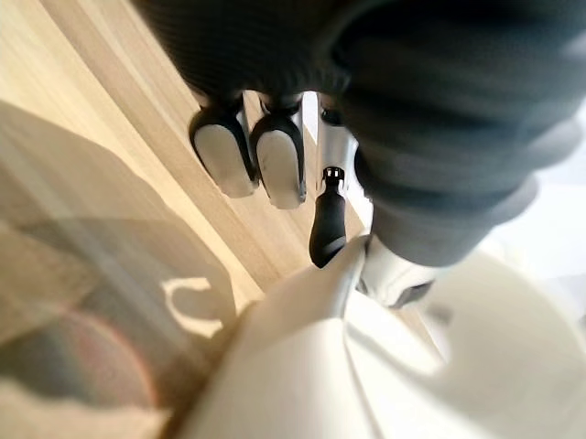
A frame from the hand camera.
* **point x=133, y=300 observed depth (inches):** 4.6
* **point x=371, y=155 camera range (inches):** 2.4
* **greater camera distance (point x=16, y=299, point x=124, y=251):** point x=124, y=251
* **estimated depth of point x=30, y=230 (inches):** 4.0
